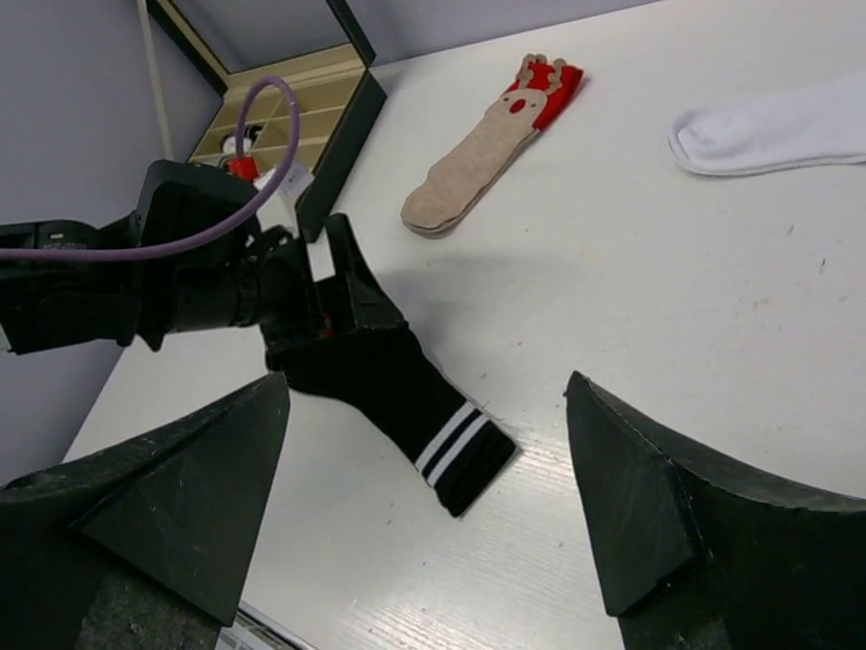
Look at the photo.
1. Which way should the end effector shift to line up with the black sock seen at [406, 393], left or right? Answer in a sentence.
To bring the tool in line with the black sock seen at [406, 393], nudge it left.
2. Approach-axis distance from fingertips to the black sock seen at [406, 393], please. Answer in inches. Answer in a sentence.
In the gripper's forward direction, the gap from the tips to the black sock seen at [406, 393] measures 7.0in.
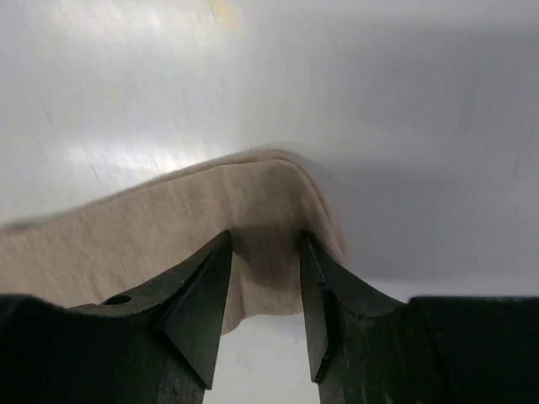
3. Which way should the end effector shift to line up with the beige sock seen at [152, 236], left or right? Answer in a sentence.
To bring the tool in line with the beige sock seen at [152, 236], nudge it left.
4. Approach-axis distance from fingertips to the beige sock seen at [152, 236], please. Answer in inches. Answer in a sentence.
In the gripper's forward direction, the gap from the tips to the beige sock seen at [152, 236] measures 0.2in.
